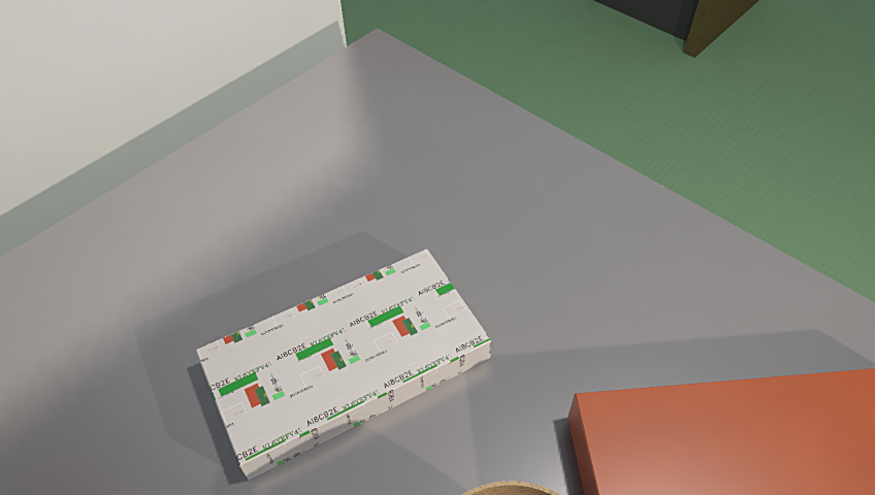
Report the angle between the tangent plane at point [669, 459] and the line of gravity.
90 deg.
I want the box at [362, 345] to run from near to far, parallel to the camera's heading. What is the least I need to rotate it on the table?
62 deg.
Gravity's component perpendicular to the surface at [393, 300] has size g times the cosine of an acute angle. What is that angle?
0 deg.
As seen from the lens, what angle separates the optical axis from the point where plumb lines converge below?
39 deg.
